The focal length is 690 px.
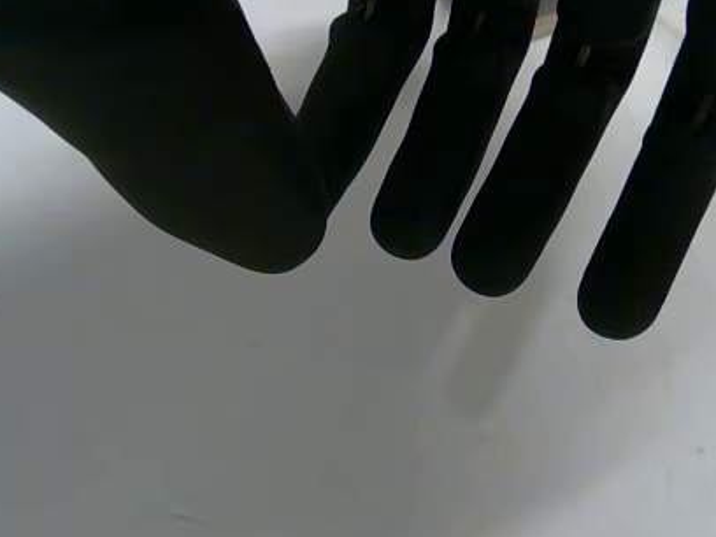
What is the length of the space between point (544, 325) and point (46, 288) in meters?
0.13

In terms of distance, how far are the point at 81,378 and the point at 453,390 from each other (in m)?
0.09

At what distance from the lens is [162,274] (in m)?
0.18

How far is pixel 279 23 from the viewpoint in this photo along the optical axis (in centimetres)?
20.9

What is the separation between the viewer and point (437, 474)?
177 mm

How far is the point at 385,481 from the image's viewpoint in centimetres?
17.4

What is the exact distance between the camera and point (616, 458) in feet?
0.61

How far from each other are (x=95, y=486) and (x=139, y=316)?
0.136ft

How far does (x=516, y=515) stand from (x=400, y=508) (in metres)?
0.03

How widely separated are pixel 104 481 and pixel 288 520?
0.04m

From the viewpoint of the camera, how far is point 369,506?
0.17m

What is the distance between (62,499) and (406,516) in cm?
8.3

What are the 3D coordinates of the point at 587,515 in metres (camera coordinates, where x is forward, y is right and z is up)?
(0.184, 0.063, -0.068)

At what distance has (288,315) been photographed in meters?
0.18

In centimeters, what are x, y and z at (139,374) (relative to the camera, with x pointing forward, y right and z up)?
(16.9, -5.3, -2.6)

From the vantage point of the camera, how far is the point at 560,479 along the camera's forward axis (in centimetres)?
18.4

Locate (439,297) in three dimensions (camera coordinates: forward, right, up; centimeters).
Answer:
(18.6, 2.2, -0.8)

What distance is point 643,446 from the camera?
0.624 feet
